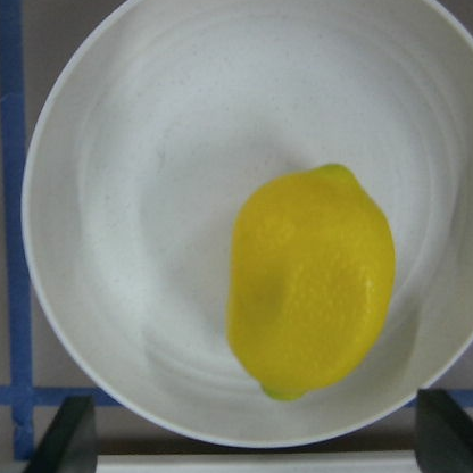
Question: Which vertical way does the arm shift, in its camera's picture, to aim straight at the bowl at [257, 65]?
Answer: Looks like up.

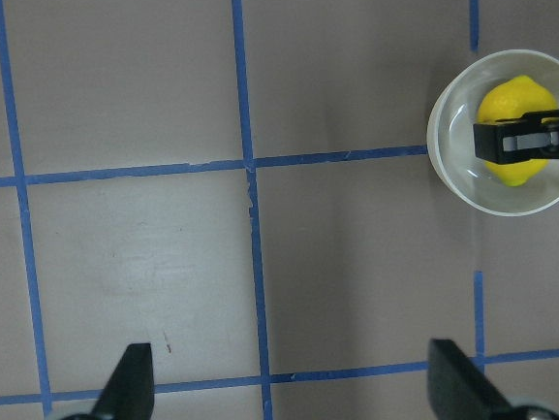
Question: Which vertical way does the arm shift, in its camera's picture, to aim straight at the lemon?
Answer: Looks like up.

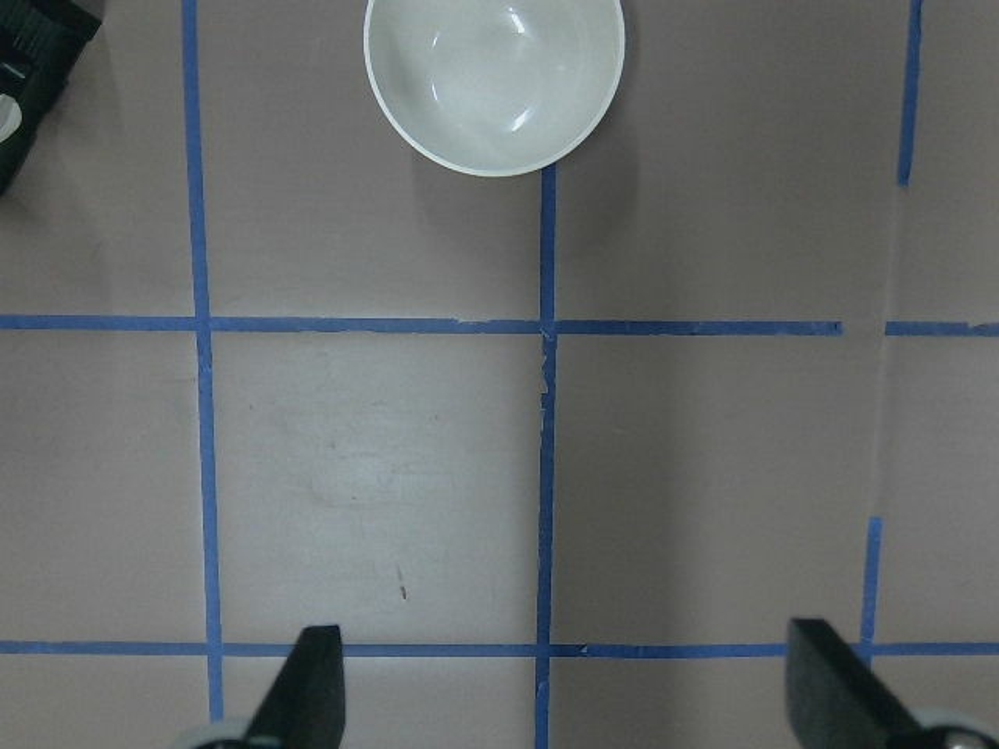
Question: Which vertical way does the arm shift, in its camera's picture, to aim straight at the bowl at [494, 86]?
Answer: Looks like up.

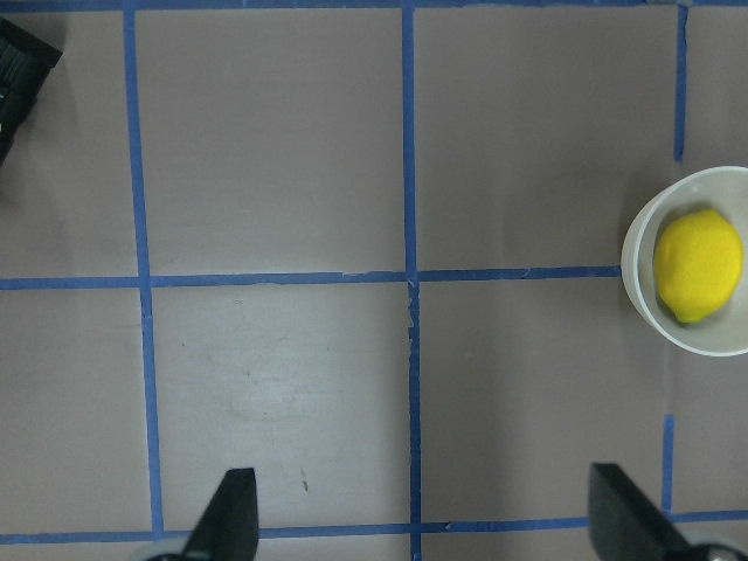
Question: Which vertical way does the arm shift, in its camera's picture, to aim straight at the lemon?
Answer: Looks like up.

